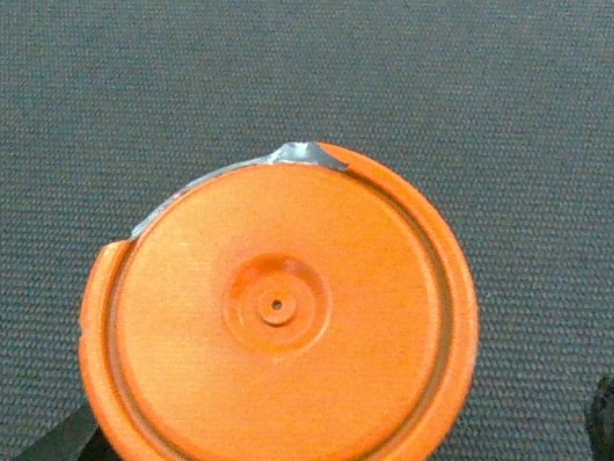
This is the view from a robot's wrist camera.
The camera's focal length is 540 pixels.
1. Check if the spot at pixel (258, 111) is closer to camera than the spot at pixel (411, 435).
No.
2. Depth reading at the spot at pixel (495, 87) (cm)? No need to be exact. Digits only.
19
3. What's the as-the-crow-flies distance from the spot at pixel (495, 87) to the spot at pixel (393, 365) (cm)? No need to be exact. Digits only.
15
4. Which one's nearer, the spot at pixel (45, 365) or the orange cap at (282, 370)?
orange cap at (282, 370)
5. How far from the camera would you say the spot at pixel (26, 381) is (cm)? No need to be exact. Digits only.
14
